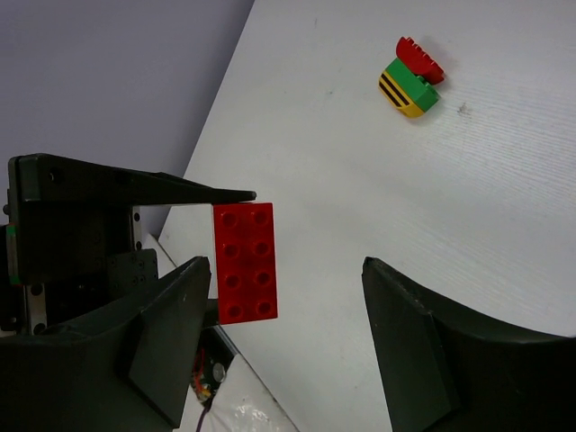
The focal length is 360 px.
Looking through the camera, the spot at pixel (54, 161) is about 6.5 inches away.
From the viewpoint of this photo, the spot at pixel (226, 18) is 27.7 inches away.
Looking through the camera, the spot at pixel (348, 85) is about 19.4 inches away.
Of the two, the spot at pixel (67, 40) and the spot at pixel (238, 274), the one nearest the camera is the spot at pixel (238, 274).
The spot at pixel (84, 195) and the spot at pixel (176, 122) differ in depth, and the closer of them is the spot at pixel (84, 195).
